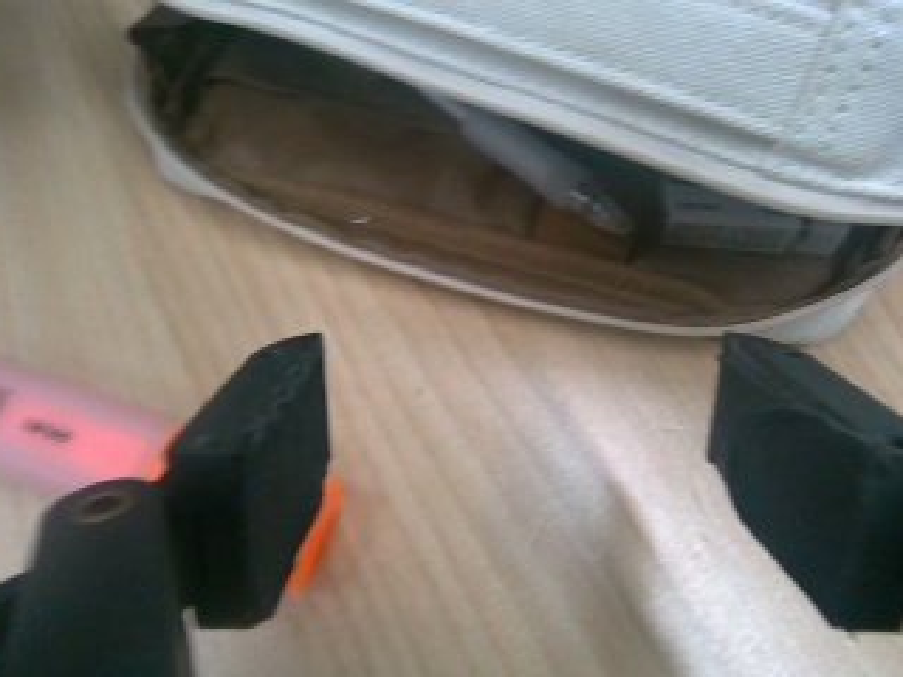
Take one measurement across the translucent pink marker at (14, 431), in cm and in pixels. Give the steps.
Physical size ≈ 2.3 cm
Endpoints: (1, 470), (35, 374)
Size in the image = √((35 − 1)² + (470 − 374)²) = 102 px
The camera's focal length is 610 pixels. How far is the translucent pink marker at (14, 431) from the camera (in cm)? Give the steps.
Depth = focal length × physical size / size in the image = 610 × 2.3 / 102 = 13.8 cm
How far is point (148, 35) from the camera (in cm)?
18.8
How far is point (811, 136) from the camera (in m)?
0.111
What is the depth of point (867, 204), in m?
0.116
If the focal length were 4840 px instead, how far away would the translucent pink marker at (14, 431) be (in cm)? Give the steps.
Depth = focal length × physical size / size in the image = 4840 × 2.3 / 102 = 109.1 cm
